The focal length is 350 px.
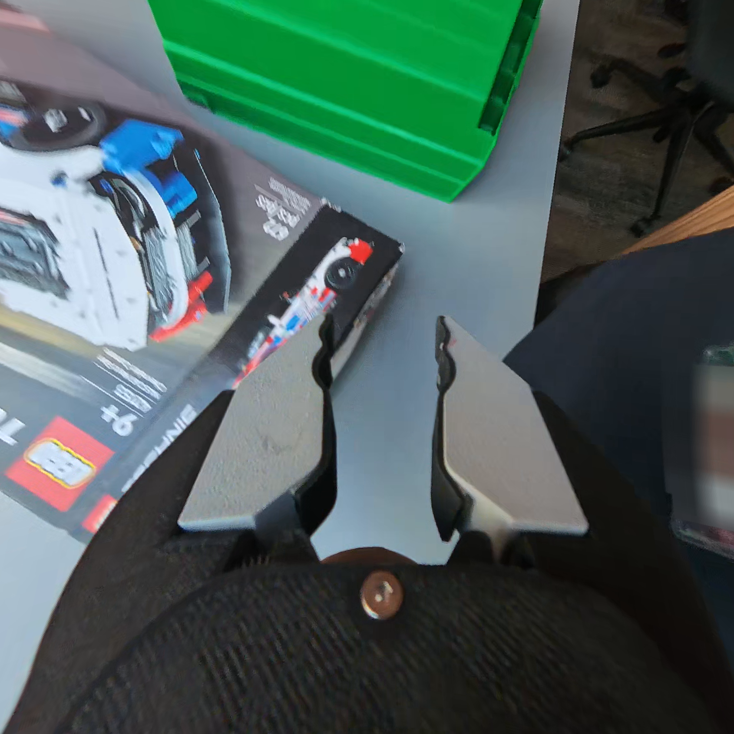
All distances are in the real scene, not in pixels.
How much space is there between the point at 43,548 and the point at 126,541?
30.6 cm

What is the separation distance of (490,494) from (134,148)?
321 millimetres

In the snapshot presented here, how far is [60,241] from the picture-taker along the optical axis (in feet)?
0.792

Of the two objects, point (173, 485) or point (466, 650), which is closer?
point (466, 650)

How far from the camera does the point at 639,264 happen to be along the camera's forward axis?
226 millimetres

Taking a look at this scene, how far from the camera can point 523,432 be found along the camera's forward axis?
79mm

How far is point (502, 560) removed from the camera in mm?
67

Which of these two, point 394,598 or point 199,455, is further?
point 199,455

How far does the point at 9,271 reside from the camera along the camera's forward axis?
23.7 centimetres

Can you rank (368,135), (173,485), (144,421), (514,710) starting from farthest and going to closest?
(368,135)
(144,421)
(173,485)
(514,710)

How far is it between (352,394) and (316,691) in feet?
0.852

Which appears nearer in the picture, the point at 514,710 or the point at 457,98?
the point at 514,710

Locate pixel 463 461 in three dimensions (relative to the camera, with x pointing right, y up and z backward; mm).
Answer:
(21, -20, -74)

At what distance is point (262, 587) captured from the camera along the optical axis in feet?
0.174

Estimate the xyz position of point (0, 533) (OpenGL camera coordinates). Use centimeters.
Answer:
(-26.5, -12.0, -27.9)

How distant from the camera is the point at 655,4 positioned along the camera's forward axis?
1.341 meters

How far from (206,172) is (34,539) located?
296mm

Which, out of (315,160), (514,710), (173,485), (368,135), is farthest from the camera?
(315,160)

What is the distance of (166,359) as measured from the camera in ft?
0.757

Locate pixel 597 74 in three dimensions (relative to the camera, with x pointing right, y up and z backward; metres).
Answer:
(0.888, 1.122, -1.227)

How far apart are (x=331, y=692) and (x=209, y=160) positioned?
0.302 meters

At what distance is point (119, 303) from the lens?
236 mm

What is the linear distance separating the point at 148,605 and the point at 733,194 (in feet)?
2.699
